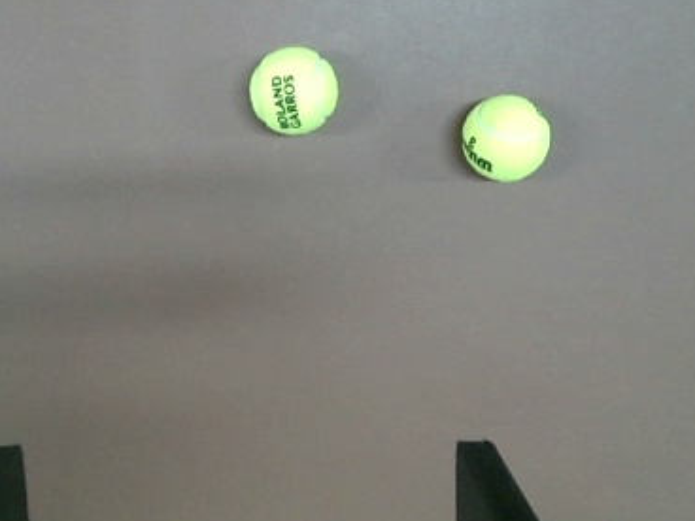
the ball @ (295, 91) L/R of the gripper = right
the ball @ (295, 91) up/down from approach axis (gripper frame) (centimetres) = 8.8 up
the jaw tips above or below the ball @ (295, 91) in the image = below
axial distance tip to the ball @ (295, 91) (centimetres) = 39.8
